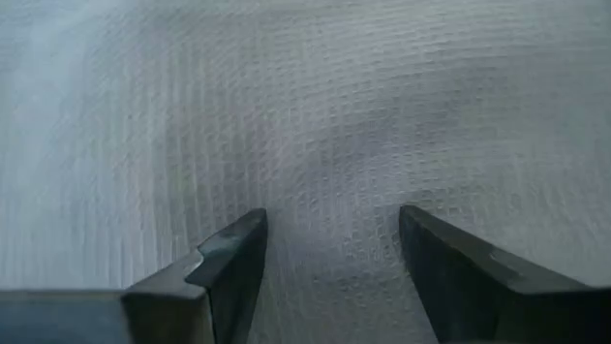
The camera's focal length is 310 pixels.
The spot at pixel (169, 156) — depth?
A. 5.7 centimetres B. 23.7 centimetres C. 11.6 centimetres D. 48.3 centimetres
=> C.
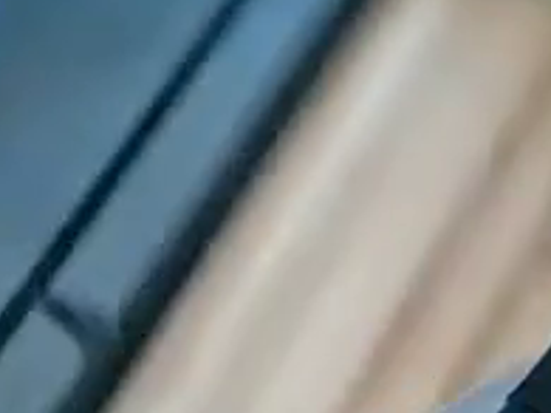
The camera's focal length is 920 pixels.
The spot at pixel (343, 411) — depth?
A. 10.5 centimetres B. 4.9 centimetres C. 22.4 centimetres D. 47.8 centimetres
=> D.
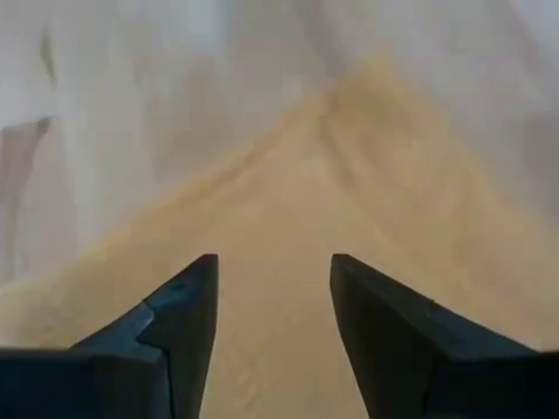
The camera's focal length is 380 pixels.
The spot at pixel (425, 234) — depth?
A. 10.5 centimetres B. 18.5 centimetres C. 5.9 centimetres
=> B.
